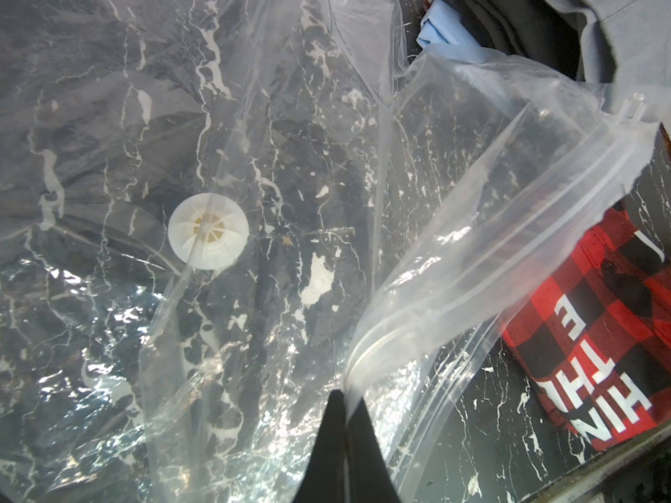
Input: What's the camera's distance to the spot at (317, 136)? Measure in cm.
Output: 25 cm
Input: Depth ordering question: the spot at (346, 127) in front of the spot at (164, 202) relative to the camera?
Output: nope
Input: Guess how far the spot at (617, 449) is from the lens. Measure in cm.
Output: 31 cm
Input: which one closer to camera, the spot at (89, 337) or the spot at (140, 83)?
Output: the spot at (89, 337)
Input: At what distance from the camera does the spot at (222, 432) appear? Measure in cm.
Output: 20 cm
Input: how far apart the spot at (140, 83) and the spot at (89, 337)
Measure in cm.
Output: 18 cm
Input: The spot at (317, 136) to the spot at (346, 127), how far? Measure in cm.
Output: 3 cm
